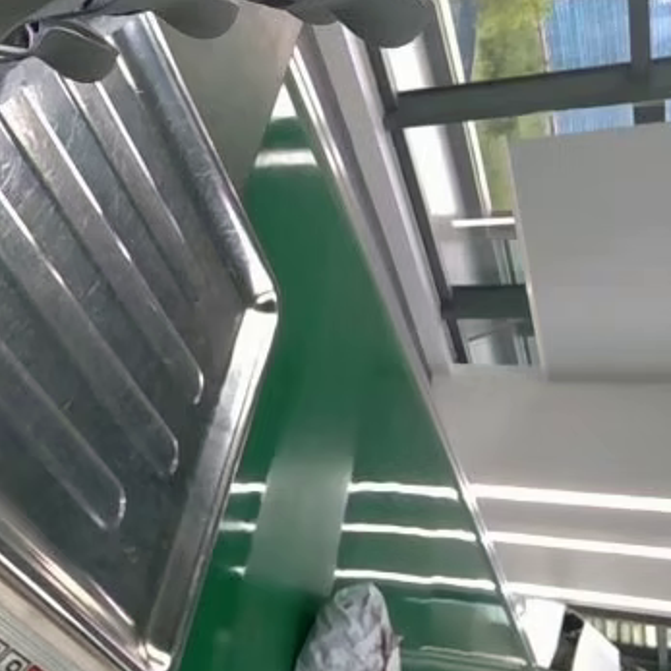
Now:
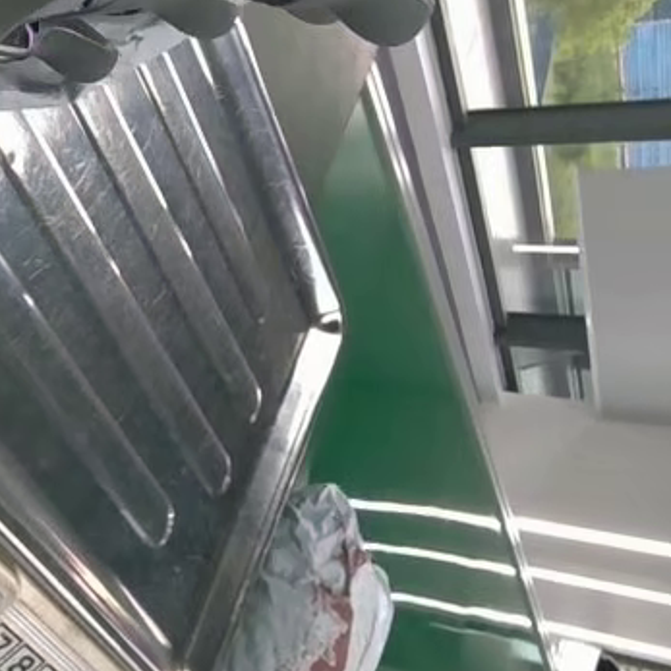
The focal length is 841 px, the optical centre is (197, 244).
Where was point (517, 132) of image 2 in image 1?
[447, 110]
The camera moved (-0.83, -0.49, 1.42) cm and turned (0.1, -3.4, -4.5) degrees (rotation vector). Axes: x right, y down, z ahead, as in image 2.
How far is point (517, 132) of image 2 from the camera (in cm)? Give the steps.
In image 1: (447, 110)
Lens distortion: small
With the camera's turn undone = (447, 110) rotated by (-0.1, 3.4, 4.5) degrees = (512, 131)
Parallax in x = 512 - 517 = -5 px, too small to triangulate
Depth ≈ 285.8 cm
